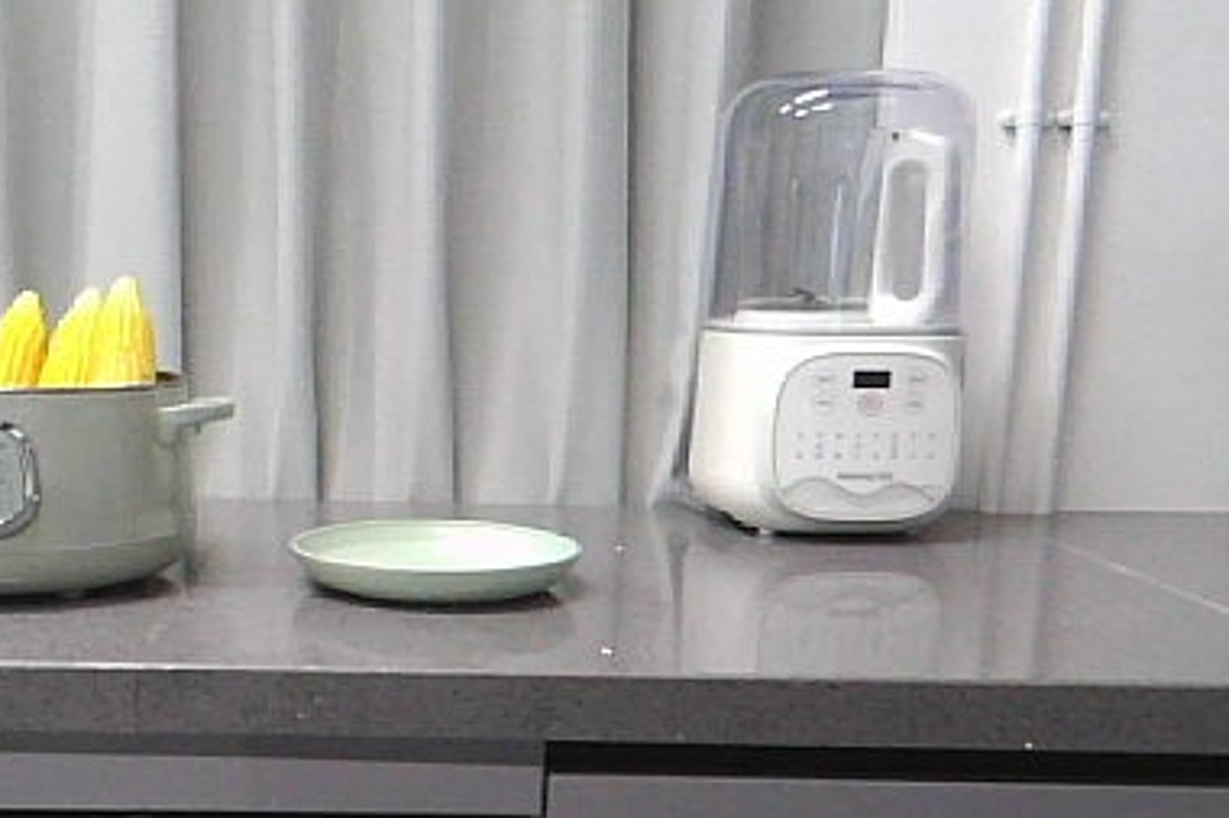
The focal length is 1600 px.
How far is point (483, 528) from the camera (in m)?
1.177
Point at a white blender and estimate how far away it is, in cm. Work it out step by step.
Pixel: (829, 354)
Edge pixels: (821, 527), (839, 75)
Size in pixels = sqrt((839 - 821)**2 + (527 - 75)**2) = 452 px
Physical size ~ 35.9 cm
Depth = focal length * physical size / size in pixels = 1600 * 35.9 / 452 = 127.1 cm
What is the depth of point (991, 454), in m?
1.495
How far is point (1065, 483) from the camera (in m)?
1.510
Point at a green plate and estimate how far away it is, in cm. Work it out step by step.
Pixel: (460, 577)
Edge pixels: (302, 562), (570, 562)
Size in pixels = 570 - 302 = 268 px
Physical size ~ 17.5 cm
Depth = focal length * physical size / size in pixels = 1600 * 17.5 / 268 = 104.5 cm
